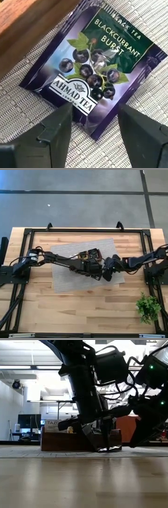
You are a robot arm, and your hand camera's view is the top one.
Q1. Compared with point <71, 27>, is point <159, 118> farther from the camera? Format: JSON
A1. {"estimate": true}

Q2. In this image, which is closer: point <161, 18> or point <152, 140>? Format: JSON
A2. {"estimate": "point <152, 140>"}

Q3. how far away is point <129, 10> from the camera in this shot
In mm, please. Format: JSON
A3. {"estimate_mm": 132}

